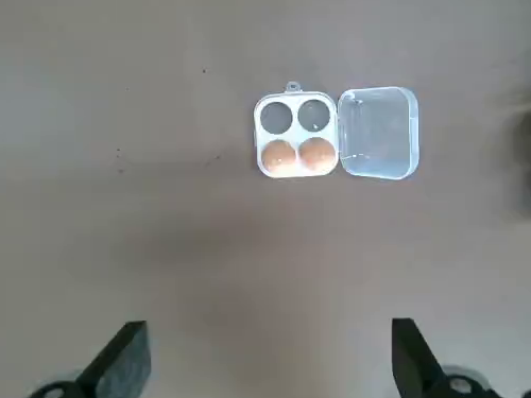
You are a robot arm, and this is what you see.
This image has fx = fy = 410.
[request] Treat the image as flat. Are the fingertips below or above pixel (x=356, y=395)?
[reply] Above.
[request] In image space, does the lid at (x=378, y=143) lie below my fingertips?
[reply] No.
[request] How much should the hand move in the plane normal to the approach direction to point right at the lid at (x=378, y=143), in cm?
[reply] 10.6 centimetres to the right, then 5.6 centimetres up.
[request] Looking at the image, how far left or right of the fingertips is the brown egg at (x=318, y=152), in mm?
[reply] 33 millimetres to the right.
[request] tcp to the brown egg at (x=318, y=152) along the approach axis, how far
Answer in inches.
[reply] 13.8 inches.
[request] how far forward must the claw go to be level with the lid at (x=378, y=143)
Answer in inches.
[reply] 13.8 inches.
